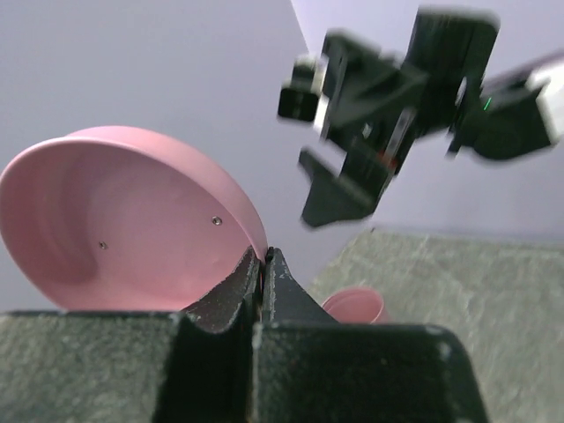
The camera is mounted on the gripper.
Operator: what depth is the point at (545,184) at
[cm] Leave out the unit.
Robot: 69.4
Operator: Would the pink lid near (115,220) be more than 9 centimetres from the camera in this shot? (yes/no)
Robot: Yes
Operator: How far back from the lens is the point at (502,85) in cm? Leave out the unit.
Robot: 33.1
